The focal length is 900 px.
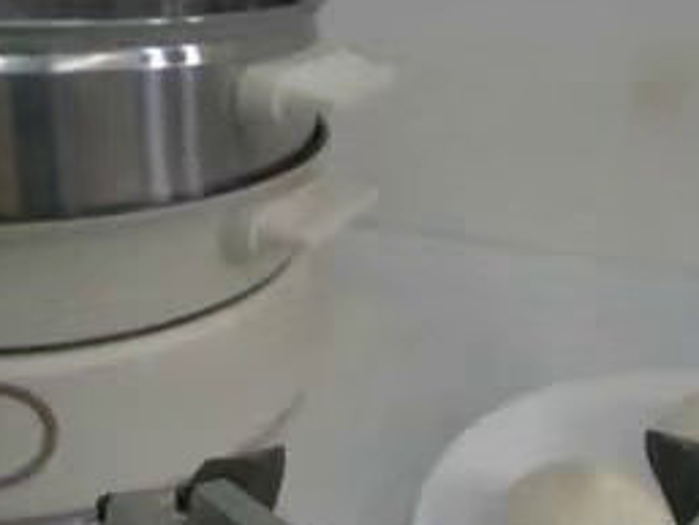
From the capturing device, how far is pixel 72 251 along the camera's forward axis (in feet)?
1.184

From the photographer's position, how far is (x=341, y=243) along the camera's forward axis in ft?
2.384

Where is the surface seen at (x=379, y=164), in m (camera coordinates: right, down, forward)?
(0.026, -0.080, 0.736)

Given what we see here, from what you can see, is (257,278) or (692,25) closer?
(257,278)

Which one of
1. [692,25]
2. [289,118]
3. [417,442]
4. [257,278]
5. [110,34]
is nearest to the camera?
[110,34]

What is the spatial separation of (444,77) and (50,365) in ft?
1.361

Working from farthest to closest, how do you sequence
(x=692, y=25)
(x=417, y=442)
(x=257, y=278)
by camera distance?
(x=692, y=25), (x=417, y=442), (x=257, y=278)

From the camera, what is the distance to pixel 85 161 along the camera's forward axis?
1.144ft

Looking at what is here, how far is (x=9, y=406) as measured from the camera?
0.383 m

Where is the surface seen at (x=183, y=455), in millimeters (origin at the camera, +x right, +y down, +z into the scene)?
(-77, 91, 432)

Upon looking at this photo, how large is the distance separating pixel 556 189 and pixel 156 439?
15.95 inches

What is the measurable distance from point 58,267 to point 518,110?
425 mm

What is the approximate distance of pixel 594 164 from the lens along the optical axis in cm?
68.7

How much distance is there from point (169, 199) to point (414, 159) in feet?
1.253

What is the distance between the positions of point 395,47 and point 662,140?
8.57 inches

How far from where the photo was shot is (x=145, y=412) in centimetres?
40.9

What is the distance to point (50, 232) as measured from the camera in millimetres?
350

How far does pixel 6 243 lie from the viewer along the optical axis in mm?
349

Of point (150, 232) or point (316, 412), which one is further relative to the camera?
point (316, 412)

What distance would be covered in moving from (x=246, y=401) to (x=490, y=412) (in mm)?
145

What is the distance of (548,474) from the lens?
39.5 cm

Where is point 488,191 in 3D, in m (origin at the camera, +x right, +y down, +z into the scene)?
(0.114, -0.057, 0.719)

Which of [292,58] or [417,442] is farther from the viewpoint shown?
[417,442]
